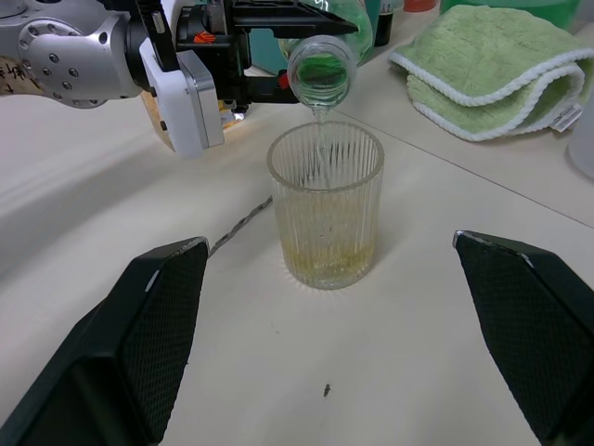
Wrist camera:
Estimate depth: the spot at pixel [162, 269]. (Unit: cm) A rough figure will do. 7
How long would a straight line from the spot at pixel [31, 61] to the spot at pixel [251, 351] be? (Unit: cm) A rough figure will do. 22
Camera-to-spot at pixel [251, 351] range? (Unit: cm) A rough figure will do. 23
